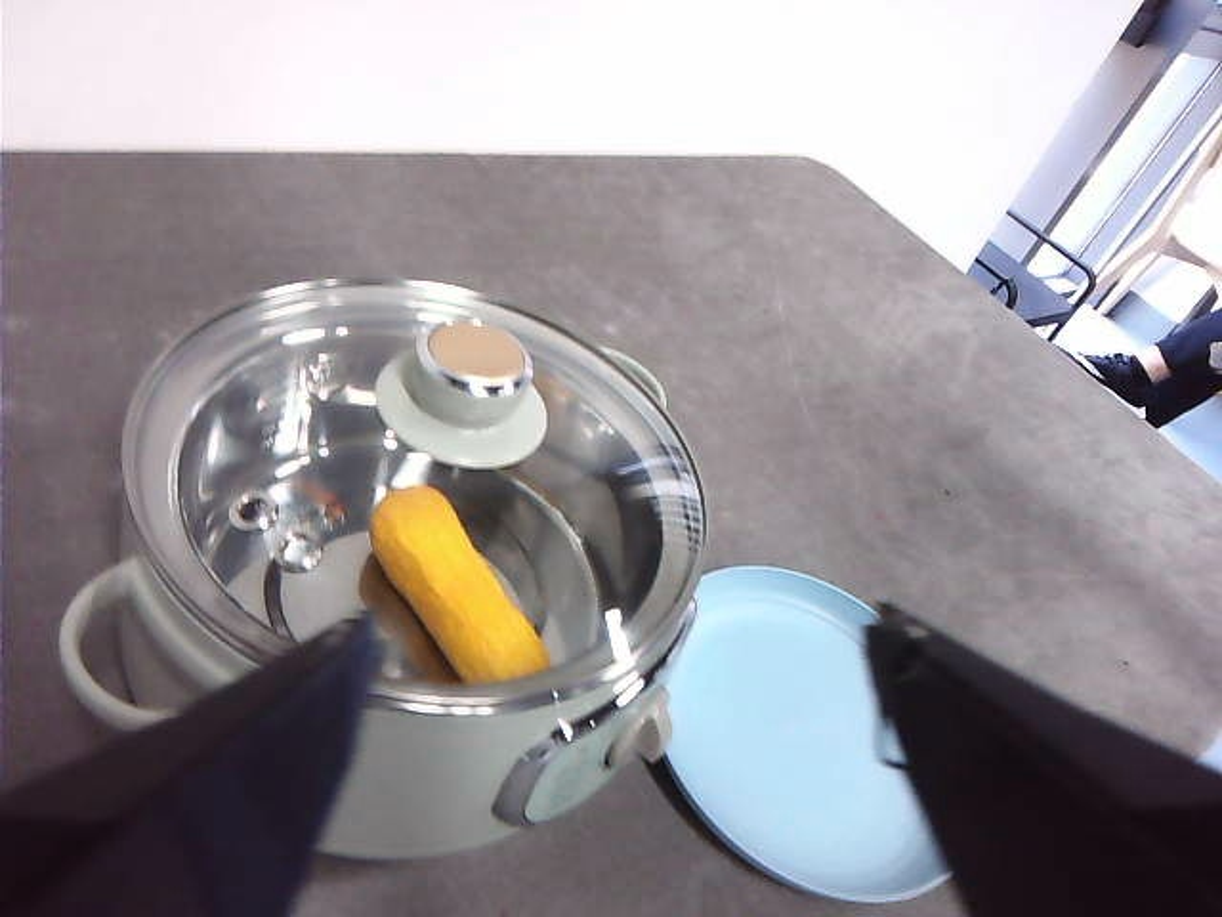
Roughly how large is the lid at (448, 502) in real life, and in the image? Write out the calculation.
Physical size ≈ 24.1 cm
Edge pixels: (132, 401), (694, 581)
Size in pixels = √((694 − 132)² + (581 − 401)²) = 590 px
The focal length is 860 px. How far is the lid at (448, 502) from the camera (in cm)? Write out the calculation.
Depth = focal length × physical size ÷ size in pixels = 860 × 24.1 ÷ 590 = 35.1 cm
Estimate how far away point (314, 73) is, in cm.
74.7
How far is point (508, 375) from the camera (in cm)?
34.5
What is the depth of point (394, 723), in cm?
29.7
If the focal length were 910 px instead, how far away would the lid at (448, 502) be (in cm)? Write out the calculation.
Depth = focal length × physical size ÷ size in pixels = 910 × 24.1 ÷ 590 = 37.2 cm
